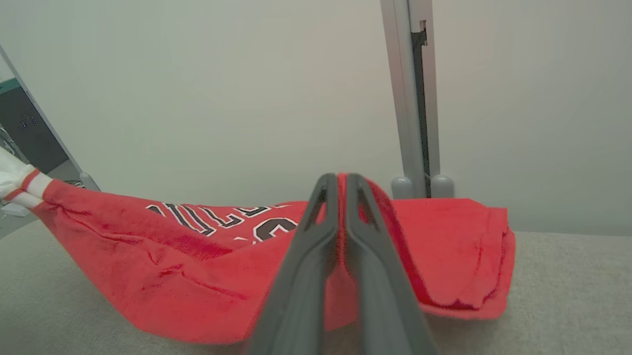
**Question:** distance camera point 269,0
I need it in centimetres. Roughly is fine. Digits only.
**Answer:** 49

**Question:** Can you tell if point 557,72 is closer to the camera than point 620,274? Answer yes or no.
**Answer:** no

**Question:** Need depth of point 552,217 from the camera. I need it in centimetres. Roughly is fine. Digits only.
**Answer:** 51

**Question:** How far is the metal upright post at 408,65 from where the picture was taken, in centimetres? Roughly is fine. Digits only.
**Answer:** 47

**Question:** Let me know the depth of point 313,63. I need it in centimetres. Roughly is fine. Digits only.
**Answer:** 52

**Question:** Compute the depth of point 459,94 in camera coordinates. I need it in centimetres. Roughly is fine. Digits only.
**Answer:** 46

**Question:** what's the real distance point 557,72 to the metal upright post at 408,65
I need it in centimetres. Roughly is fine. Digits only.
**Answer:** 21

